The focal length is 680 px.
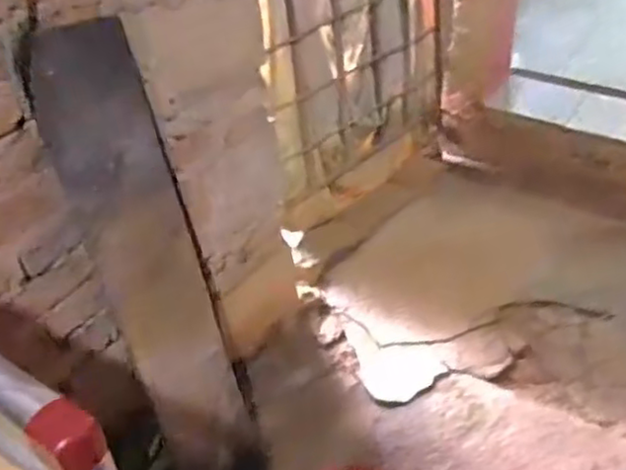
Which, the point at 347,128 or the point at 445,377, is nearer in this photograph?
the point at 445,377

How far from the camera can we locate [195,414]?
1.037 meters

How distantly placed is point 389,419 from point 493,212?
1.061m

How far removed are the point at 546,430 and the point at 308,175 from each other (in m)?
0.774

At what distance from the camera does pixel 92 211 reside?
0.939 meters

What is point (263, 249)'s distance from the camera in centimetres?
130.4

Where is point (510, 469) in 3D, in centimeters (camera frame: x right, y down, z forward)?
(34.7, 40.9, 117.2)

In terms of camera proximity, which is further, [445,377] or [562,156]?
[562,156]

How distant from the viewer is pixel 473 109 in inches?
75.49

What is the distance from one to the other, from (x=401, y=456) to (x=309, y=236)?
728 millimetres

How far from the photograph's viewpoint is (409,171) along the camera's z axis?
6.570 ft

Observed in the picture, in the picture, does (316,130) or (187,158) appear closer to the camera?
(187,158)

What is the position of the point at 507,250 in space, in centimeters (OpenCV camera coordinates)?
(63.3, 4.9, 218.1)

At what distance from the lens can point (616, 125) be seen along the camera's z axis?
5.862ft

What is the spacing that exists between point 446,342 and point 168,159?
2.261 feet

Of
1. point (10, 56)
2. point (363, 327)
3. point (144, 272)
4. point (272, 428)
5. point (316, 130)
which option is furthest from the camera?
point (316, 130)

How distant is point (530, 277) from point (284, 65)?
45.75 inches

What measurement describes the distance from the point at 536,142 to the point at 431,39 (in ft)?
1.402

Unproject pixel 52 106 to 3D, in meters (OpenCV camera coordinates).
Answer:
(-0.322, -0.161, 0.875)

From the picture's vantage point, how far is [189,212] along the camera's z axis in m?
1.082

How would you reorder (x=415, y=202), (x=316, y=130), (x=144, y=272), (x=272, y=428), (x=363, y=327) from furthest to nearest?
(x=415, y=202) → (x=316, y=130) → (x=363, y=327) → (x=272, y=428) → (x=144, y=272)

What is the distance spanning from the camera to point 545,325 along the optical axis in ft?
4.582

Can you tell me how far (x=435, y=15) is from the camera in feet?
5.884
